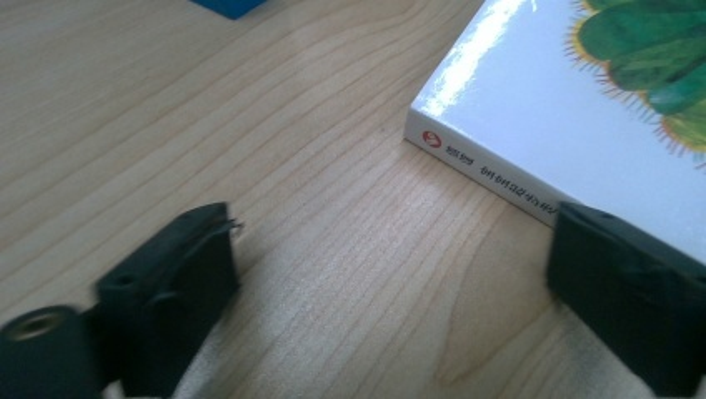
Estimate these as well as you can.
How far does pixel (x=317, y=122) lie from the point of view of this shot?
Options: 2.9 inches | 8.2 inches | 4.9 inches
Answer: 4.9 inches
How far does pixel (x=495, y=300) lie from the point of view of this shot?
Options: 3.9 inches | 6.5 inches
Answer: 3.9 inches
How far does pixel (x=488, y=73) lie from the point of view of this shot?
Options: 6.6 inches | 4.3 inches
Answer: 4.3 inches
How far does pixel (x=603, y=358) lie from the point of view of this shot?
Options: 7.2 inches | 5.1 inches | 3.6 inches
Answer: 3.6 inches
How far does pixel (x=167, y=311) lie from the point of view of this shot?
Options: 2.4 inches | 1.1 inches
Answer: 2.4 inches
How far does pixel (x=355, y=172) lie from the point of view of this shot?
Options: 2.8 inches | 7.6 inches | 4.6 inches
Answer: 4.6 inches
